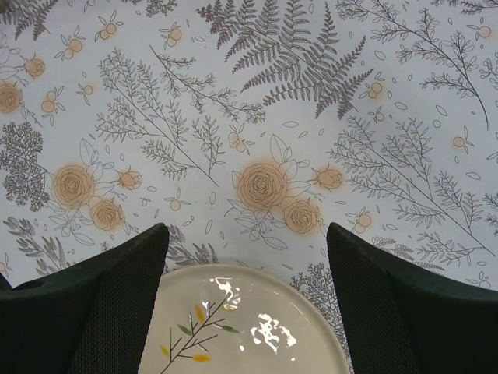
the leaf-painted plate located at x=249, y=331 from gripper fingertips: 15 centimetres.
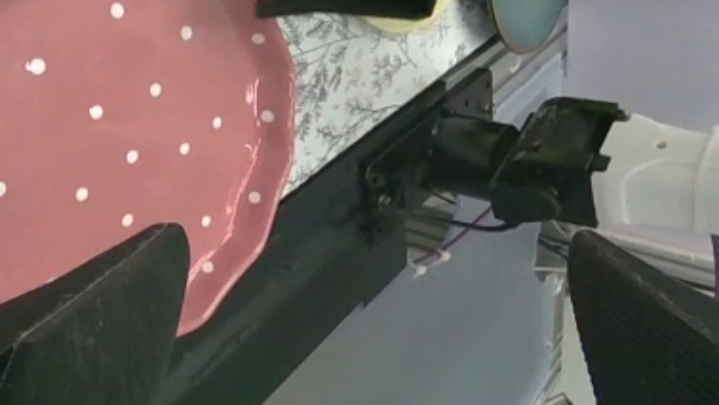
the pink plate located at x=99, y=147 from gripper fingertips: 21 centimetres.
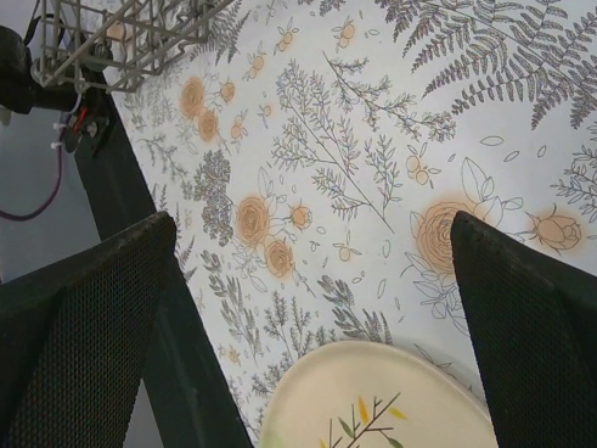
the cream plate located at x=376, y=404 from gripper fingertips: 18 centimetres.
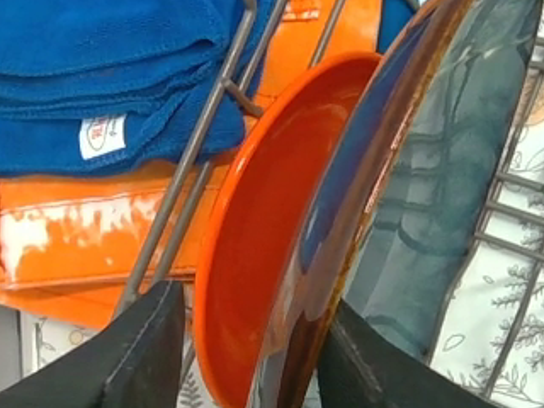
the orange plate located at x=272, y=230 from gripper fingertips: 8 centimetres.
